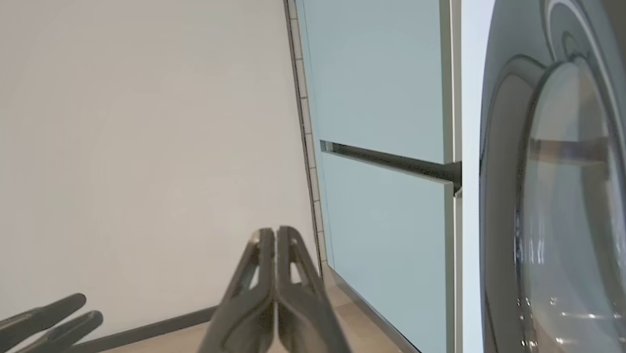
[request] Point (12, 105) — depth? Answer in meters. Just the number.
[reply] 0.849
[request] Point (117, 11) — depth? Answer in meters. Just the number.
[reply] 0.893
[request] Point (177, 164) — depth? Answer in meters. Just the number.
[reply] 0.980
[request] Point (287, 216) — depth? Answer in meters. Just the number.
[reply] 1.116
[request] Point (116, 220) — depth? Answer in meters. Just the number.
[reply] 0.957
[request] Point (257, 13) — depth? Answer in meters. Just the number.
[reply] 0.981
